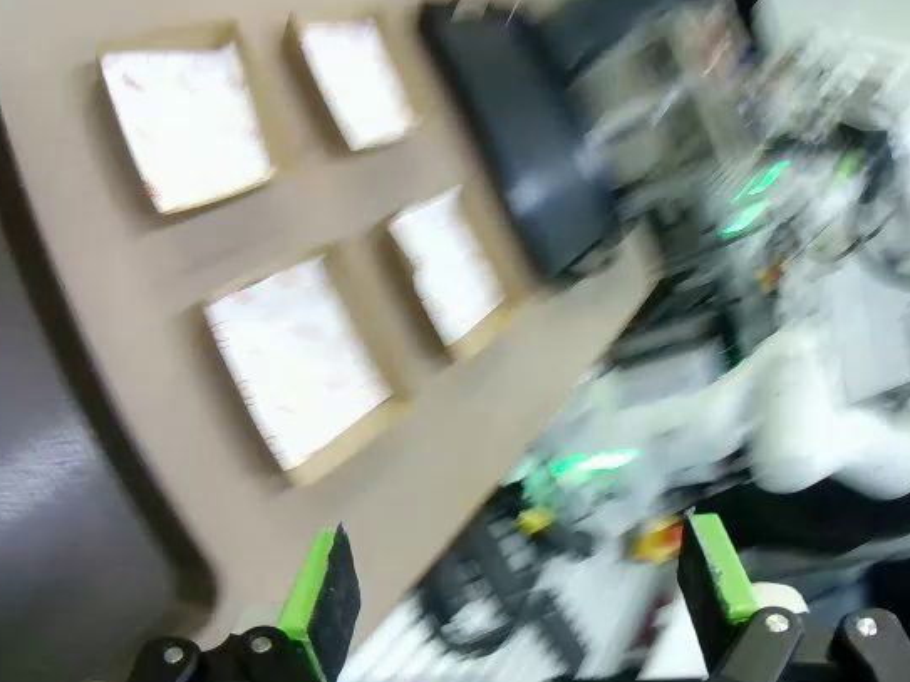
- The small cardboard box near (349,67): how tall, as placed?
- Roughly 0.02 m
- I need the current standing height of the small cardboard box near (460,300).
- Roughly 0.02 m
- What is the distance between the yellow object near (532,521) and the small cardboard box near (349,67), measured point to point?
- Roughly 0.60 m
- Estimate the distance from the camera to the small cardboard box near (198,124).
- Roughly 0.40 m
